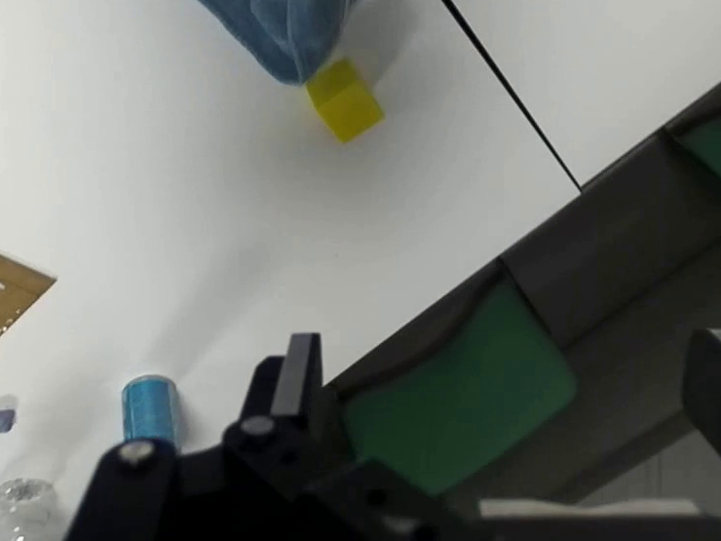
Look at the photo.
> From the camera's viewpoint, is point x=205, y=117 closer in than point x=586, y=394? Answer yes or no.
Yes.
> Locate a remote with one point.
I'd need a view that shows the remote, and this one doesn't.
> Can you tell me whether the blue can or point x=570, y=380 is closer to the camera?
Closer: the blue can
